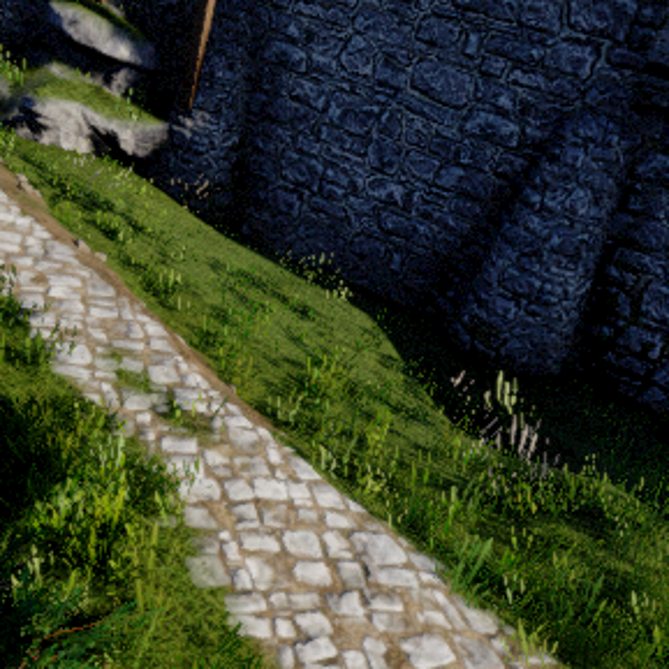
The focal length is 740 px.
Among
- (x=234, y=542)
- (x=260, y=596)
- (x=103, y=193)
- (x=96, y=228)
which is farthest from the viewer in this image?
(x=103, y=193)

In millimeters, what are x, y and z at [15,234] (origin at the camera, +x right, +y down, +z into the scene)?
(-4565, -1424, 10068)

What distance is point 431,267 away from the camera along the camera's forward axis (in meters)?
17.0

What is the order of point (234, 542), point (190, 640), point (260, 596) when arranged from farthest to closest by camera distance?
point (234, 542)
point (260, 596)
point (190, 640)

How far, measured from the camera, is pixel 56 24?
53.2 feet

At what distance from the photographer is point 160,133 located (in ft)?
55.8

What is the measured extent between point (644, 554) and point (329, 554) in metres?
4.18

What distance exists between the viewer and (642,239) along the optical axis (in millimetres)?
15022

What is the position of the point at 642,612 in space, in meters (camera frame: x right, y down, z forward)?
(2.94, 2.67, 7.76)

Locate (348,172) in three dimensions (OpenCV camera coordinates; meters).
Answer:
(0.26, -3.78, 17.04)

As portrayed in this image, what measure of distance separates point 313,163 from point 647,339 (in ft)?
26.5

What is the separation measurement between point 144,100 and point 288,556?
1385 cm

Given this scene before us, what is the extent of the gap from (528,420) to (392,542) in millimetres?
6607

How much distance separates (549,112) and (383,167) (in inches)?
145

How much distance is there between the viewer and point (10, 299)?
7.90 metres

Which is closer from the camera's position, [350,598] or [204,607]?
[204,607]

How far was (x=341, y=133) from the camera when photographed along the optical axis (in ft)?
55.0

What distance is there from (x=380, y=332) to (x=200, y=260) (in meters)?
3.93

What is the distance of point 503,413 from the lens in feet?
43.8

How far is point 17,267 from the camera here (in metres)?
9.30

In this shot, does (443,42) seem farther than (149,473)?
Yes

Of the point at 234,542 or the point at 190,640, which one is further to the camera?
the point at 234,542

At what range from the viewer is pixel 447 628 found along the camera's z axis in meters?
6.56
